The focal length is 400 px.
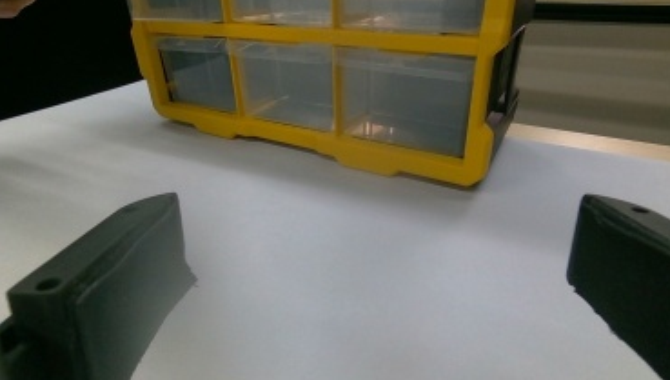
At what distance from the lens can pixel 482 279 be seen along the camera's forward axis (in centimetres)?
23.3

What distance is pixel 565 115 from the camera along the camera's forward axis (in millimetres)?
1087

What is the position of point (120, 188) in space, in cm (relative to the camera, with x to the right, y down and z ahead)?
(-18.6, -0.2, 34.4)

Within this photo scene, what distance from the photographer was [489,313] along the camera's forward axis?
21.1cm

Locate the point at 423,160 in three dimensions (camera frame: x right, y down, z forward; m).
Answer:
(0.073, -0.024, 0.323)

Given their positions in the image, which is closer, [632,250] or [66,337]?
[66,337]

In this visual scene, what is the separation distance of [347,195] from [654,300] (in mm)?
250

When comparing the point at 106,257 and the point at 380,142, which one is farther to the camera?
the point at 380,142

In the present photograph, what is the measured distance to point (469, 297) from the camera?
221 mm

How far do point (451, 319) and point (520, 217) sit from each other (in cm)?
11.7

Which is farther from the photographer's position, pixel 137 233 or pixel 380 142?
pixel 380 142

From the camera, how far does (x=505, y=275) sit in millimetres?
235

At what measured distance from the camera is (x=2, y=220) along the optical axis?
12.01 inches

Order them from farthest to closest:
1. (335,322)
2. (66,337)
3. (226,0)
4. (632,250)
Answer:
1. (226,0)
2. (335,322)
3. (632,250)
4. (66,337)

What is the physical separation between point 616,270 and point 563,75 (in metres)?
1.16

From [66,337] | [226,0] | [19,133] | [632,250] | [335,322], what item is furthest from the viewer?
[19,133]

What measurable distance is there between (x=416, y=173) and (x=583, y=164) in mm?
157

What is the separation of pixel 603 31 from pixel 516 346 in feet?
3.52

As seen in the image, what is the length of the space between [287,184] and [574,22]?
39.70 inches

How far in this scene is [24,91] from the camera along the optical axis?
92.3 centimetres

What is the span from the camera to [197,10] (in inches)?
15.61

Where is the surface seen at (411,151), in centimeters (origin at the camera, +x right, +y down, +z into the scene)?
(6.5, -3.2, 33.4)

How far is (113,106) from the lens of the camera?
0.55 metres
